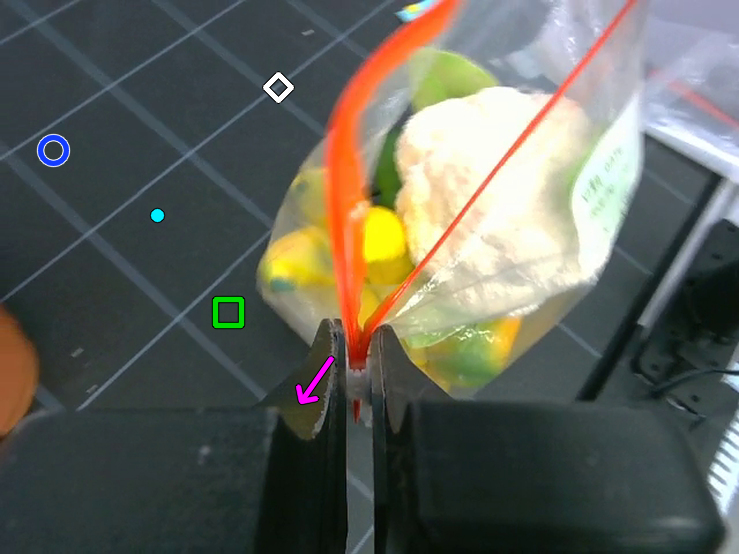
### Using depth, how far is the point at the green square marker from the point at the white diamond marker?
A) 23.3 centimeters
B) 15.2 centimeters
A)

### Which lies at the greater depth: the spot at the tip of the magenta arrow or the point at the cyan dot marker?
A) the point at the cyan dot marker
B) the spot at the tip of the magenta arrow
A)

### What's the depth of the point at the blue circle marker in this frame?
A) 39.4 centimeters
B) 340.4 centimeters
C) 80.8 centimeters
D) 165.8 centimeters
A)

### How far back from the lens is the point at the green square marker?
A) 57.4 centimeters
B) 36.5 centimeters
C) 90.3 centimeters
B)

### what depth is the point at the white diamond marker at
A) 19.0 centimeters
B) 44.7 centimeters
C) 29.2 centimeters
B)

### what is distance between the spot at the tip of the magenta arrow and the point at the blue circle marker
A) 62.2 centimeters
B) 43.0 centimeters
B)

